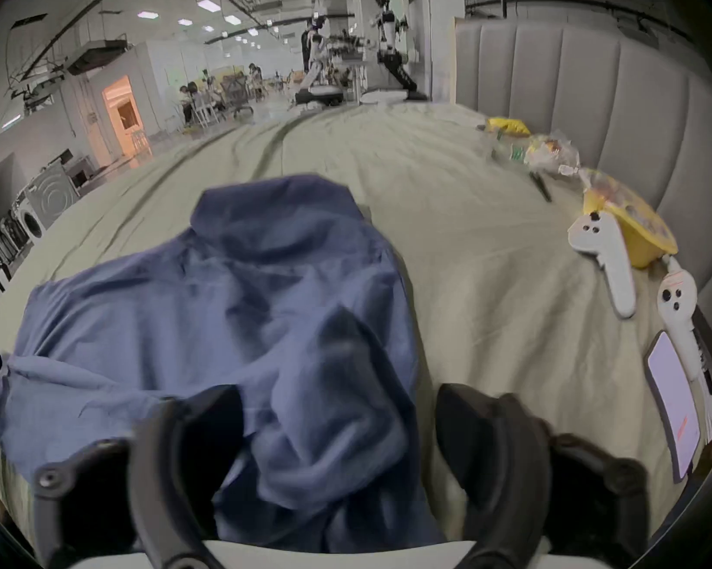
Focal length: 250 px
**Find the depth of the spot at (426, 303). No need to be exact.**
17cm.

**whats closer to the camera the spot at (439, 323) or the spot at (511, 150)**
The spot at (439, 323).

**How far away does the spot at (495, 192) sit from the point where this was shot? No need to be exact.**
28cm.

